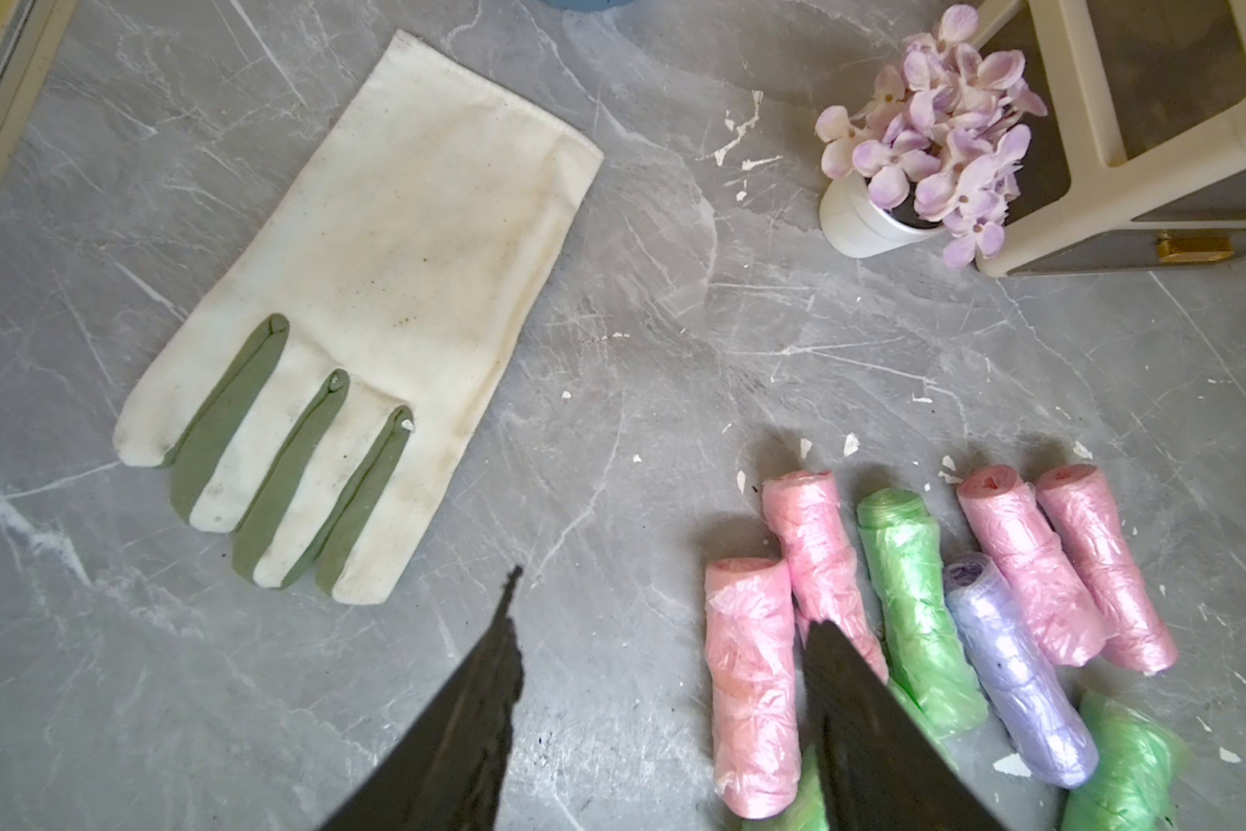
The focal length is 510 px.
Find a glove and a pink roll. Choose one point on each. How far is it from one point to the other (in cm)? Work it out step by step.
Glove: at (308, 403), depth ≈ 24.0 cm
Pink roll: at (801, 498), depth ≈ 25.4 cm
Offset in the image plane ≈ 23.9 cm
Depth offset = 25.4 - 24.0 = 1.4 cm
Straight-line distance = sqrt(offset in the image plane^2 + depth offset^2) = sqrt(23.9^2 + 1.4^2) = 23.9 cm
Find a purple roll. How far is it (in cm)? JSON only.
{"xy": [1045, 727], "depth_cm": 26.5}
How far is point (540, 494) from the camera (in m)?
0.264
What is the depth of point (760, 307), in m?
0.307
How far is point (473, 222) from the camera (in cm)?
27.3
